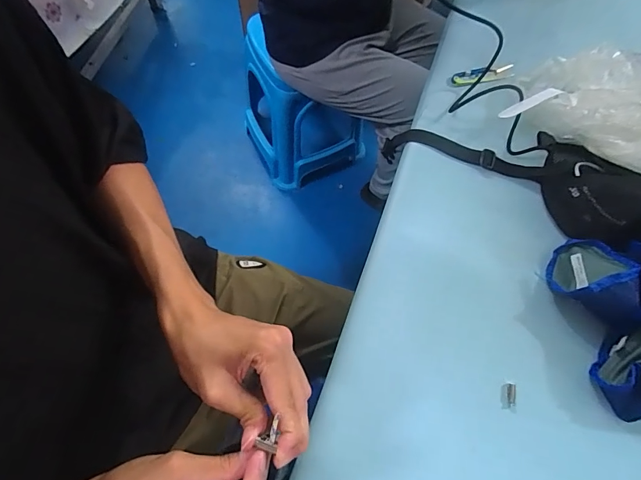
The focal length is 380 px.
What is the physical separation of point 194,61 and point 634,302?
1.70m

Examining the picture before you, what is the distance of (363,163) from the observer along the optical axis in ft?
4.57

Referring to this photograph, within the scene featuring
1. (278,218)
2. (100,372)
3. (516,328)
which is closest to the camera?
(100,372)

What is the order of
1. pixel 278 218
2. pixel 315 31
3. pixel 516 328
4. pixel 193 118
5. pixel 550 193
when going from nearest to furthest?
pixel 516 328 < pixel 550 193 < pixel 315 31 < pixel 278 218 < pixel 193 118

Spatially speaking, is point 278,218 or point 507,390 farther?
point 278,218

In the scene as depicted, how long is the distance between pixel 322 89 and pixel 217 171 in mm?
699

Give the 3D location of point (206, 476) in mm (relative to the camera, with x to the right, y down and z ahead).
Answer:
(-83, 172, 275)

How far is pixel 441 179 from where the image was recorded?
1.859 ft

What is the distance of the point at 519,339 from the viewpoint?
484 mm

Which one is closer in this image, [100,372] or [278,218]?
[100,372]

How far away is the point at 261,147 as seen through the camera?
134.7cm

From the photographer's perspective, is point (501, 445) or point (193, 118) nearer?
point (501, 445)

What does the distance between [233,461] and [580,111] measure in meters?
0.58

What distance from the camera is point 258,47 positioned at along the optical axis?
0.99m

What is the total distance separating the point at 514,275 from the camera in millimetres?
520

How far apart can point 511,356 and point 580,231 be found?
0.686ft

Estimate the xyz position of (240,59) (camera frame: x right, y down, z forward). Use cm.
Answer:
(-34.2, -77.0, 160.6)

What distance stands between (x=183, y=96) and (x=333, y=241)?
3.007 feet

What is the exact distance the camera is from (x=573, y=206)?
529 mm

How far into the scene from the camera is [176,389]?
0.55 metres

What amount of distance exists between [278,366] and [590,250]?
0.45 meters

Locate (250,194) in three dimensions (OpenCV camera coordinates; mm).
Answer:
(-255, -166, 1376)

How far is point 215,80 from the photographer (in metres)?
1.60
